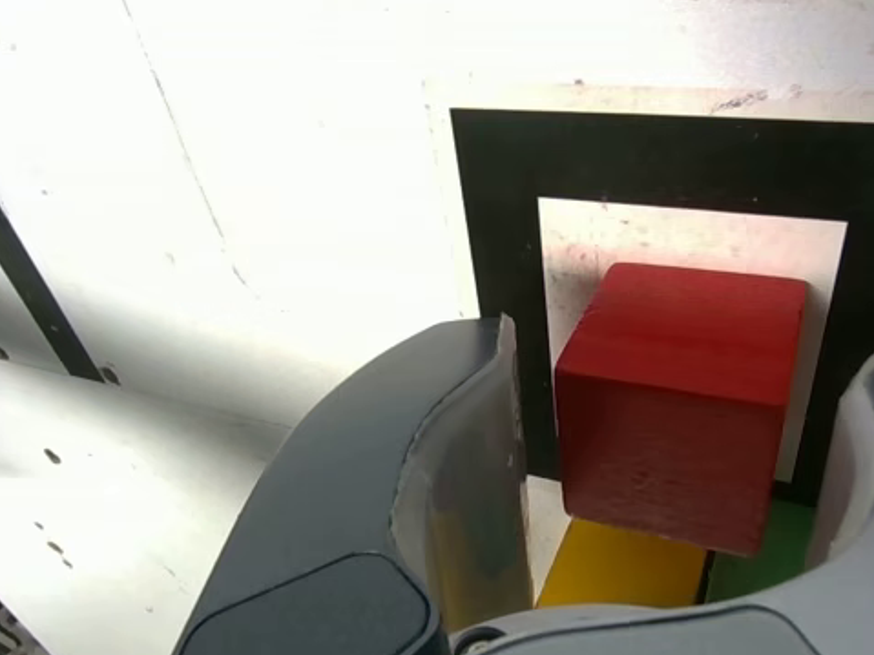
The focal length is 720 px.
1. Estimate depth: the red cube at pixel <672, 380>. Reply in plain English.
The red cube at pixel <672, 380> has a depth from the camera of 12.5 centimetres.
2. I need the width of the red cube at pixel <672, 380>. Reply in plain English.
For the red cube at pixel <672, 380>, the width is 4.0 centimetres.
